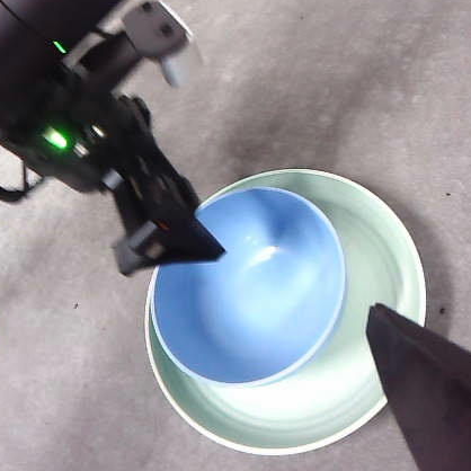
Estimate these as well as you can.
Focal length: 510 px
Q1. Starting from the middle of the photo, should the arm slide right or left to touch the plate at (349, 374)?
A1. Right.

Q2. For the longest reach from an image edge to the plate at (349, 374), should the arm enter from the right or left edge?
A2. Left.

